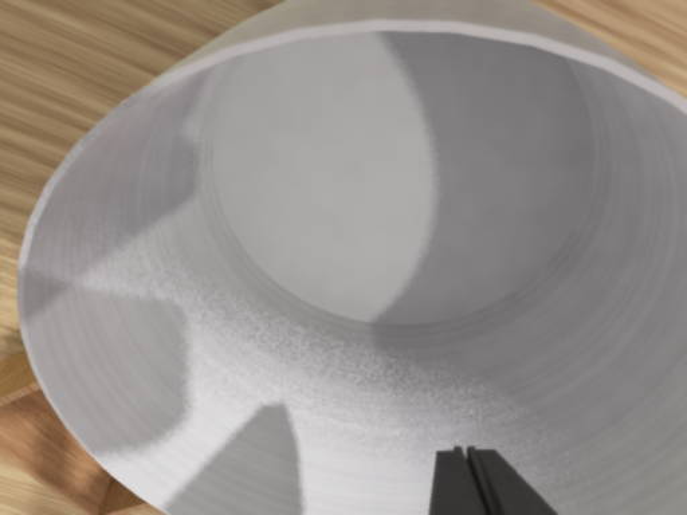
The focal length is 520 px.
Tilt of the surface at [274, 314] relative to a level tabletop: 83°
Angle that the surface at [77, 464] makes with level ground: 90°
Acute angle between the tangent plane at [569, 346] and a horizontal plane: 85°
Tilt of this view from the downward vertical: 36°
